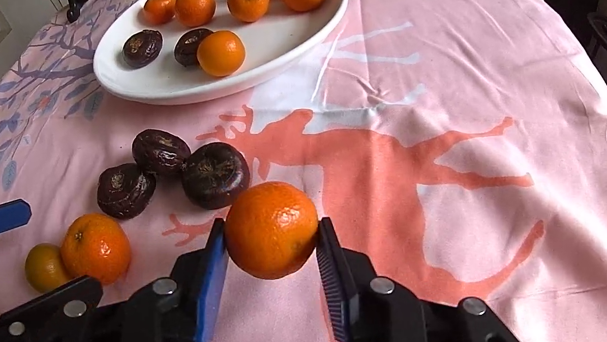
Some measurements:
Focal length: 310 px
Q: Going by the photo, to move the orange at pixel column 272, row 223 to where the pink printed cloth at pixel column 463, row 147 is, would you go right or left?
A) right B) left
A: A
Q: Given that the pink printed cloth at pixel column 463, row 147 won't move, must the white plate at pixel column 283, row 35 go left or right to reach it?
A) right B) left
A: A
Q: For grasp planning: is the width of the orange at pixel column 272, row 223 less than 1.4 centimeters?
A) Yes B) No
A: B
